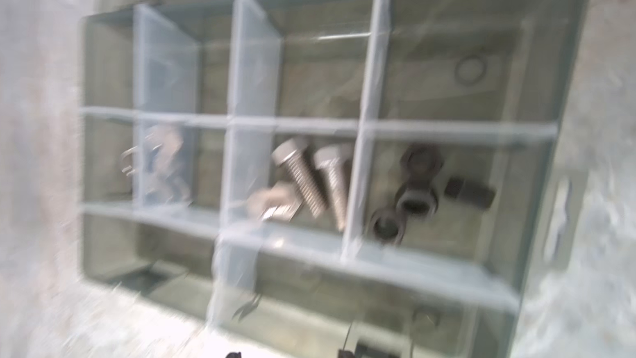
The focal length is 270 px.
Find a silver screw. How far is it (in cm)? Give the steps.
Pixel: (290, 153)
Edge pixels: (282, 143), (326, 204)
Size in pixels = sqrt((326 - 282)^2 + (204 - 143)^2) = 75 px
True size: about 4.8 cm
Distance from the camera = focal length * true size / size in pixels = 270 * 4.8 / 75 = 17.3 cm
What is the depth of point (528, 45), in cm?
14.7
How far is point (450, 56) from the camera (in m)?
0.159
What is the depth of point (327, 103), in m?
0.190
